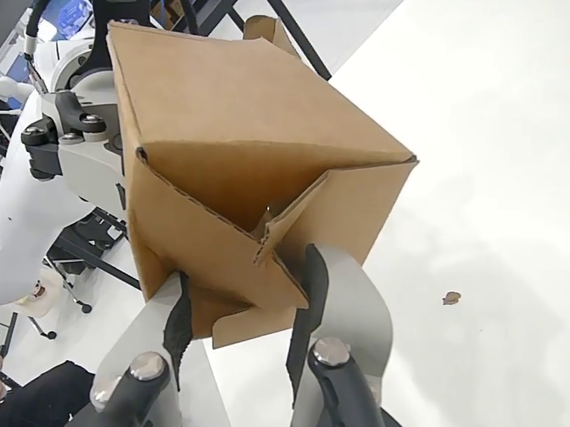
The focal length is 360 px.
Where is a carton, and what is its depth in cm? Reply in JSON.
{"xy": [247, 160], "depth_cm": 10.1}
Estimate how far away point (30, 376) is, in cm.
202.0
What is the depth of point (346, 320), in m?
0.09
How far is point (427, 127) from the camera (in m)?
0.39
